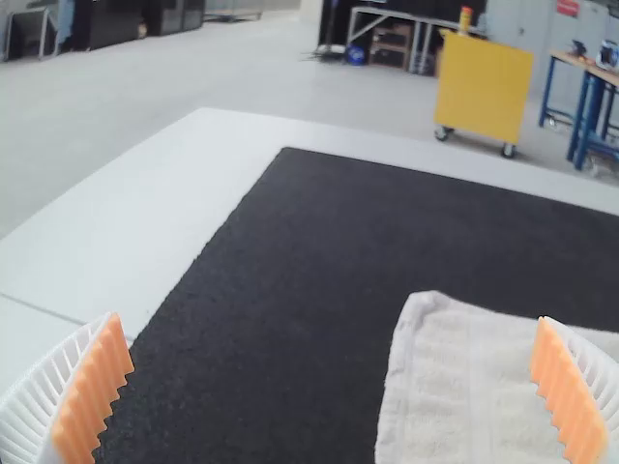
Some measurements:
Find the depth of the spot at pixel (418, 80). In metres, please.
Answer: 5.497 m
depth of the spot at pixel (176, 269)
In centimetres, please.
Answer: 51.6 cm
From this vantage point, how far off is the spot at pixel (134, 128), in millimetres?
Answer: 3069 mm
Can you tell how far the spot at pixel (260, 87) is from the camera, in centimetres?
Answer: 425.9 cm
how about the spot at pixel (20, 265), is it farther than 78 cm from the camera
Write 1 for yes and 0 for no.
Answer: 0
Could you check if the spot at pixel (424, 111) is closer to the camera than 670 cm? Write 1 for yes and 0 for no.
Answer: 1
